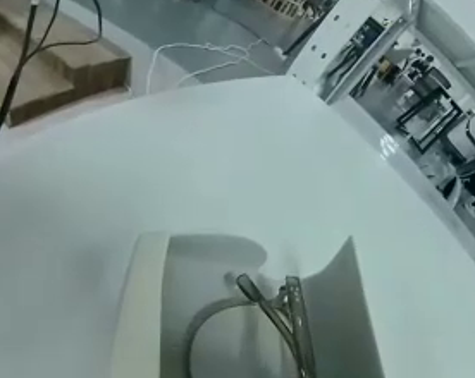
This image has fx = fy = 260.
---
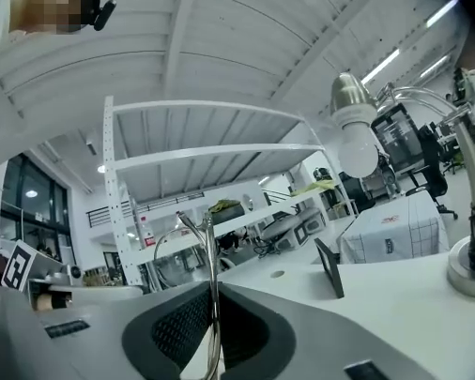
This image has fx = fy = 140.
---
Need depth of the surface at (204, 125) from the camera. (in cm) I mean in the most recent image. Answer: From the lens, the surface at (204, 125) is about 112.6 cm away.
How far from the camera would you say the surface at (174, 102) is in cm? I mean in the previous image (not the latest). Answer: The surface at (174, 102) lies at roughly 23.4 cm from the camera.
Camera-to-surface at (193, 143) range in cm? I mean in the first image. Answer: Seen from the camera, the surface at (193, 143) lies at a depth of 20.6 cm.
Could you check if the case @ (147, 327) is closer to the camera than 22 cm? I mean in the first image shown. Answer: Yes
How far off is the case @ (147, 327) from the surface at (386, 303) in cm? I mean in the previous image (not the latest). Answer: The distance separating the surface at (386, 303) and the case @ (147, 327) is roughly 17.8 cm.
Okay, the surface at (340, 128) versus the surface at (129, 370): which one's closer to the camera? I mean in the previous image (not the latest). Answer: Depth-wise, of the surface at (340, 128) and the surface at (129, 370), the nearer is the surface at (129, 370).
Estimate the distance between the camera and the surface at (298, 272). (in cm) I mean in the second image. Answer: The camera sees the surface at (298, 272) at a depth of 43.3 cm.
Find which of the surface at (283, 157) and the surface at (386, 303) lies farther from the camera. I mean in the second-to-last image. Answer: Of the surface at (283, 157) and the surface at (386, 303), the more distant from the viewpoint is the surface at (283, 157).
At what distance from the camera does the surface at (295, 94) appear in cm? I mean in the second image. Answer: From the lens, the surface at (295, 94) is about 259.4 cm away.
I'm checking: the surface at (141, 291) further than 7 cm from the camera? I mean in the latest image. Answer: Yes
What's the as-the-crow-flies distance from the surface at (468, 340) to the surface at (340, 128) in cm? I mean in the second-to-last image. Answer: The distance from the surface at (468, 340) to the surface at (340, 128) is 33.5 cm.
